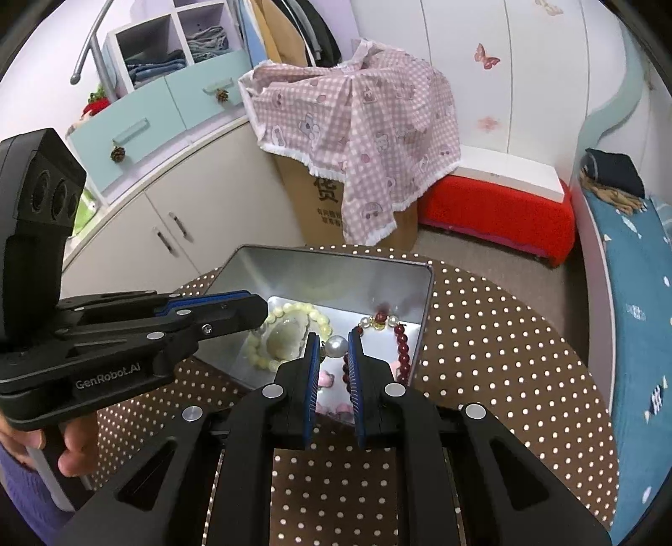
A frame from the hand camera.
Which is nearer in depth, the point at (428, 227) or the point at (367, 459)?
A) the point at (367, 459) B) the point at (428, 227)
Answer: A)
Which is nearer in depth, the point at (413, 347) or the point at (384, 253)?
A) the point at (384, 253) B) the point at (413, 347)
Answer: B)
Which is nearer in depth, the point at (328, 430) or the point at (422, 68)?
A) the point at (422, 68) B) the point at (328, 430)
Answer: B)
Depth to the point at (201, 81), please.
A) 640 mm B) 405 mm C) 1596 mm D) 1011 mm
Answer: A)
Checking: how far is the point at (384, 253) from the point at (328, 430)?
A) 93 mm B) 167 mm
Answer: B)
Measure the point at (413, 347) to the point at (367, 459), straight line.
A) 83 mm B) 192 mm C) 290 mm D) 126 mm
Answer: A)
